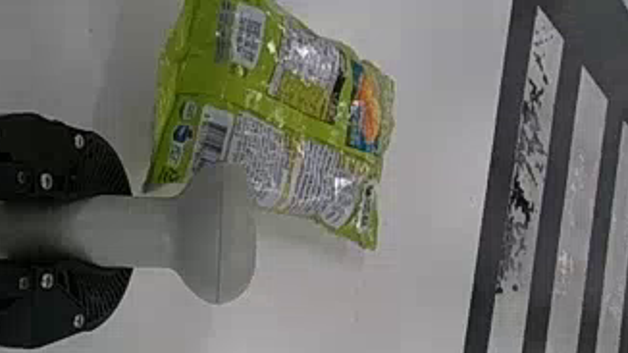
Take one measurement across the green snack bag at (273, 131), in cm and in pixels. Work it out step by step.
Real size: about 12.9 cm
Edges: (256, 198), (302, 23)
Apparent size = sqrt((302 - 256)^2 + (198 - 23)^2) = 181 px
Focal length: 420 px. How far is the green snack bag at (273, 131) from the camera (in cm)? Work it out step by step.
Distance from the camera = focal length * real size / apparent size = 420 * 12.9 / 181 = 29.9 cm
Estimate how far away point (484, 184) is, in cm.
55.5
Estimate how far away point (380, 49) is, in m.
0.43
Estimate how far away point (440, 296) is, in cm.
50.2
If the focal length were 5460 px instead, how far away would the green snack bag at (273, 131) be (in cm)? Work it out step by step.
Distance from the camera = focal length * real size / apparent size = 5460 * 12.9 / 181 = 389.1 cm
